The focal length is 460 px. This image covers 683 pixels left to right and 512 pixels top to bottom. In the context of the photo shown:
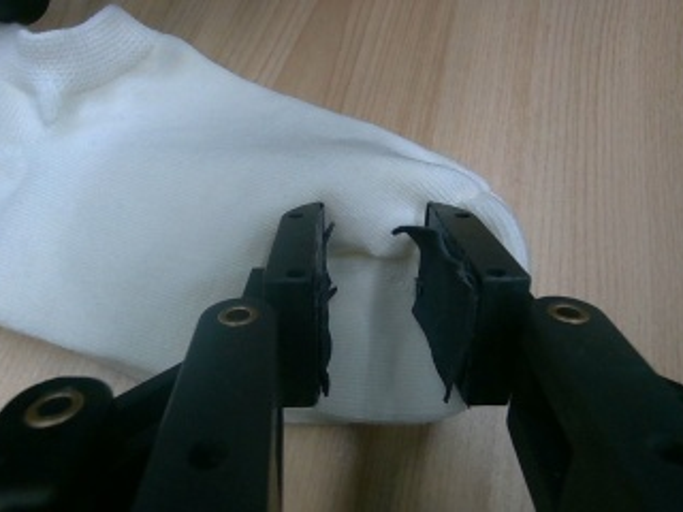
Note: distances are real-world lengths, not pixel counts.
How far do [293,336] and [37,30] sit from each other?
137 millimetres

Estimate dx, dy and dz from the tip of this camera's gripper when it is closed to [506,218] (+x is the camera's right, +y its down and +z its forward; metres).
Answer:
(0.030, -0.011, 0.003)

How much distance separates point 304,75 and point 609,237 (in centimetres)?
9.8

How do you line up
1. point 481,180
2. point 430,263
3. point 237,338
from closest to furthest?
1. point 237,338
2. point 430,263
3. point 481,180

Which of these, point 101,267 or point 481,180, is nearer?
point 101,267

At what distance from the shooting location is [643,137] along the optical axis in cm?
13.6

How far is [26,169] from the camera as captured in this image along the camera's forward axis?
10.4cm

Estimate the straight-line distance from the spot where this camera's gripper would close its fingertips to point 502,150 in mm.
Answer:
52

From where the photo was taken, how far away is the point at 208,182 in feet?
0.345

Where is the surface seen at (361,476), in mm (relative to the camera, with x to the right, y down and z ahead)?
(4, 46, 97)

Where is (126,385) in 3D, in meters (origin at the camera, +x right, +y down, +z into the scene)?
(-0.044, 0.026, 0.095)

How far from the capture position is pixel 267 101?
12.2 cm

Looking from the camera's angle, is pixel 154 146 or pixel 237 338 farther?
pixel 154 146

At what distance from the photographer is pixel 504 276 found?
0.239 feet

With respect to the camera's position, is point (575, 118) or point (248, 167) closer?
point (248, 167)

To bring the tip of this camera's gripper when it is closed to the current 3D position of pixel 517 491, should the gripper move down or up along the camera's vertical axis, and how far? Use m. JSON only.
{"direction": "down", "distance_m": 0.048}

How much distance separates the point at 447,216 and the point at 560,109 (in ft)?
0.239

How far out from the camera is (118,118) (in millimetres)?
111

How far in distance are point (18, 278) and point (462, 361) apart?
9.1 centimetres

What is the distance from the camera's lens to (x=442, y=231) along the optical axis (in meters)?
0.091

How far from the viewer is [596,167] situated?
0.429ft

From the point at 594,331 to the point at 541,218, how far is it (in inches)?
2.45

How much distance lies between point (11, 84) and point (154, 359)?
0.236 feet

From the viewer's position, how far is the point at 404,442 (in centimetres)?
10.0

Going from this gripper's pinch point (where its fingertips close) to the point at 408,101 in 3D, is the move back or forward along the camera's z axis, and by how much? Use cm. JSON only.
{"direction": "forward", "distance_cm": 2.6}

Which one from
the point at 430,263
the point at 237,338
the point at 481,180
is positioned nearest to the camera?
the point at 237,338

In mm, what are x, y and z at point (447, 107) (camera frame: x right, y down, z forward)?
(31, -44, 137)
